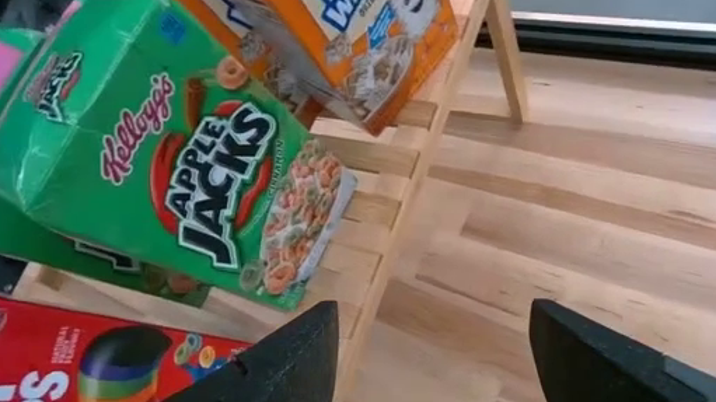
- Along the horizontal axis, is the red cereal box at (38,359) left of the end effector? Answer in JSON.
- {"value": true}
- The red cereal box at (38,359) is where the orange cereal box at (362,38) has to end up. Which way does it move, left or right? Answer in JSON.
- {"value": "left"}
- To reach the orange cereal box at (362,38), does the gripper need to move down or up in the image? Answer in JSON.
- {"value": "up"}
